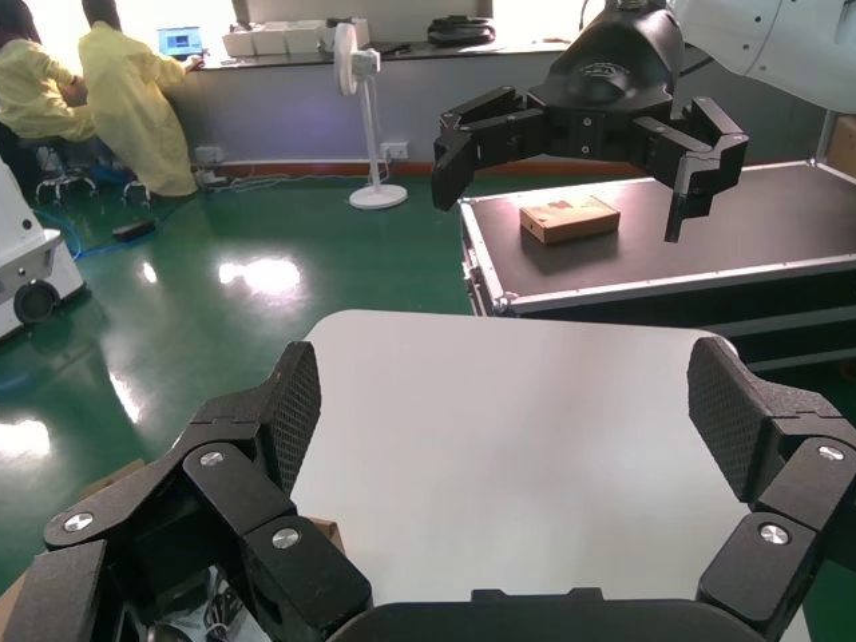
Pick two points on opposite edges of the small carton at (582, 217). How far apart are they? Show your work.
Physical size: about 27.7 cm
Edges: (524, 227), (617, 211)
Size in pixels = sqrt((617 - 524)^2 + (227 - 211)^2) = 94 px
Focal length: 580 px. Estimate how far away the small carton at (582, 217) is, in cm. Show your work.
Distance from the camera = focal length * physical size / size in pixels = 580 * 27.7 / 94 = 170.9 cm
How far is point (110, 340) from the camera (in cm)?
223.6
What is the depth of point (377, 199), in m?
3.361
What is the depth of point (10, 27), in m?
3.175
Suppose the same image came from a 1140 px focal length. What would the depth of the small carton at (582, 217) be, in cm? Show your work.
Distance from the camera = focal length * physical size / size in pixels = 1140 * 27.7 / 94 = 335.9 cm
